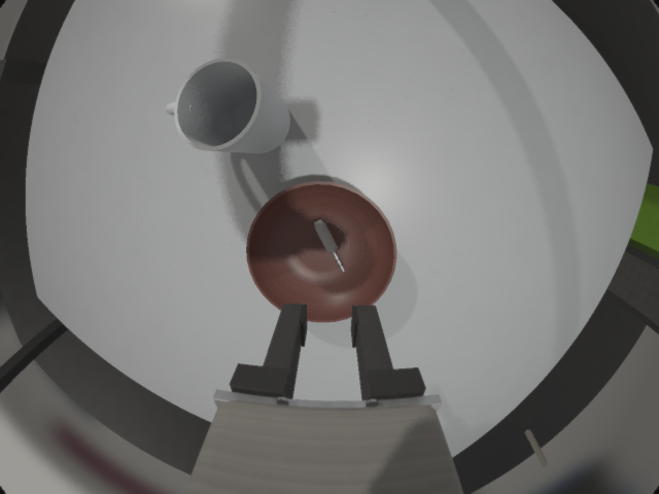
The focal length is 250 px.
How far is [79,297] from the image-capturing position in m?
0.36

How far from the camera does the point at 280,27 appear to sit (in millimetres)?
214

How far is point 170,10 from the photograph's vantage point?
0.632 feet

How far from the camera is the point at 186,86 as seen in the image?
0.14m

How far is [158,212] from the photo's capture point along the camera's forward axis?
0.956 ft

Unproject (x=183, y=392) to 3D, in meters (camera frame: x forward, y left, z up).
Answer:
(0.417, 0.312, -0.312)

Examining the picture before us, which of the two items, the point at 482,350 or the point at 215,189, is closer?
the point at 215,189

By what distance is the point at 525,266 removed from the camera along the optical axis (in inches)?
11.86

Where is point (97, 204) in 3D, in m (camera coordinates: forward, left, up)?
(0.288, 0.382, 0.070)

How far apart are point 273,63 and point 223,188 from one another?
0.16 m

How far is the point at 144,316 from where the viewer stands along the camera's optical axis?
0.35 meters

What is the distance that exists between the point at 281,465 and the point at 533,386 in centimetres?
66.8

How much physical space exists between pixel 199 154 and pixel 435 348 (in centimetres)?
43.0

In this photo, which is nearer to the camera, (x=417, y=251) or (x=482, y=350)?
(x=417, y=251)

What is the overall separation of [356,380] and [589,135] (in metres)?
0.57

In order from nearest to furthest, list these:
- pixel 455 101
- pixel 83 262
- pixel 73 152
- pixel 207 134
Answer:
pixel 207 134 < pixel 455 101 < pixel 73 152 < pixel 83 262

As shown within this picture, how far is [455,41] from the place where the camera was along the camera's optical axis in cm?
21.0
